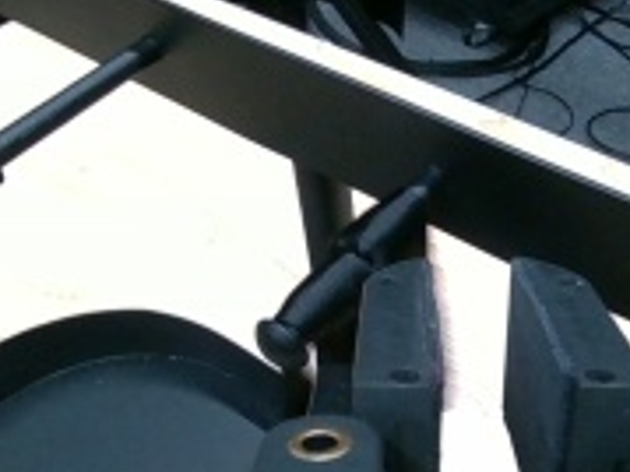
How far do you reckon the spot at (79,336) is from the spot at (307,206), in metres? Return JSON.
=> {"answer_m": 0.192}
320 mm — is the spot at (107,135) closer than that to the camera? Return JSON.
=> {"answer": false}
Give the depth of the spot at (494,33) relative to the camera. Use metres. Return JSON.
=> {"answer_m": 1.640}
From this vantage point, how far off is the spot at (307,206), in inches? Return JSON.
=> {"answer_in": 6.5}
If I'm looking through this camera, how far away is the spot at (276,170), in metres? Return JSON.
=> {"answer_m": 0.422}
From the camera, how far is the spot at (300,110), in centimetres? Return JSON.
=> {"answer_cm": 13.9}
